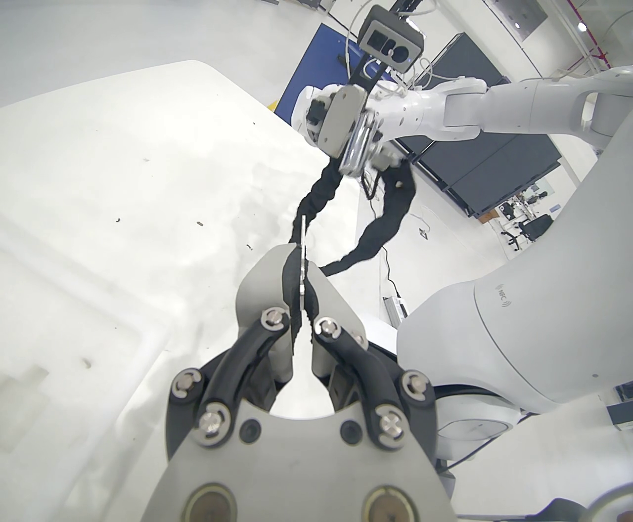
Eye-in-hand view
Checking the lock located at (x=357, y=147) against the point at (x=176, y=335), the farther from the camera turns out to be the point at (x=176, y=335).
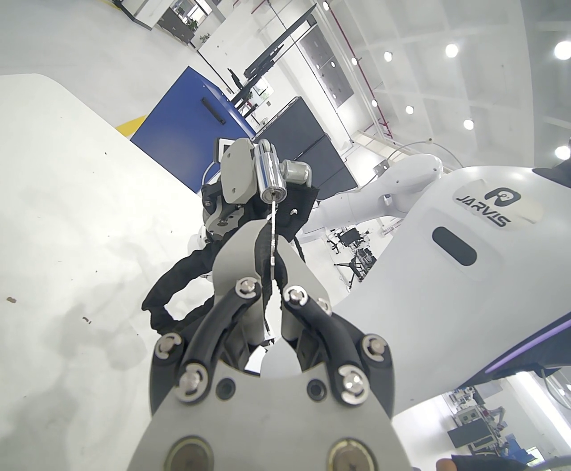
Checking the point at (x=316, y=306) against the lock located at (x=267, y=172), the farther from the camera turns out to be the lock located at (x=267, y=172).
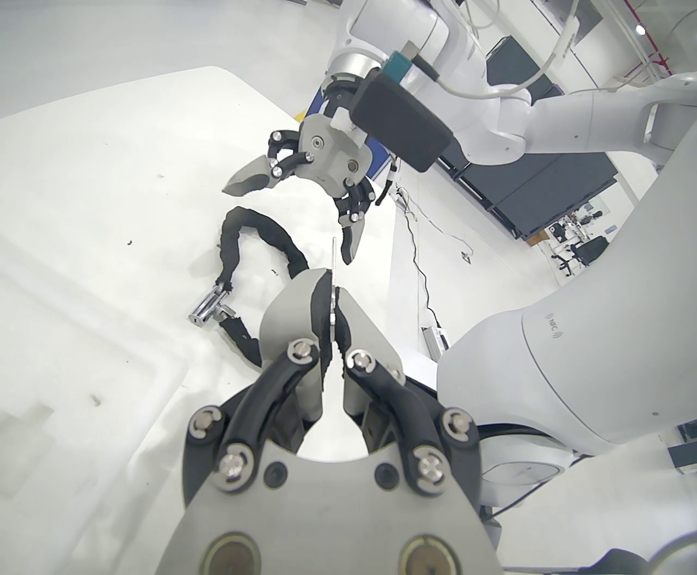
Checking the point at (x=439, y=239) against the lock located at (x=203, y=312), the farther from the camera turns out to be the point at (x=439, y=239).
